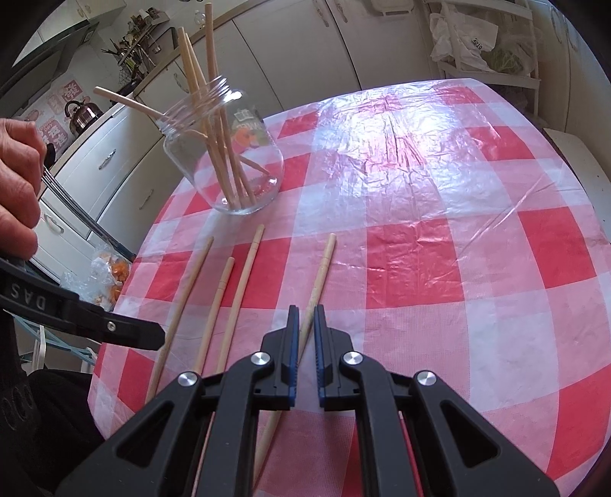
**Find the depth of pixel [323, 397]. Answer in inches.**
2.6 in.

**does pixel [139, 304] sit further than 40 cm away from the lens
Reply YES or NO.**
NO

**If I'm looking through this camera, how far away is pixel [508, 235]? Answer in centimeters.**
About 10.3 cm from the camera.

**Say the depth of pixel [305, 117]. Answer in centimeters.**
Its depth is about 28.5 cm.

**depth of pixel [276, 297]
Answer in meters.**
0.147 m.

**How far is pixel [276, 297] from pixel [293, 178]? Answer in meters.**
Roughly 0.117 m in a straight line.

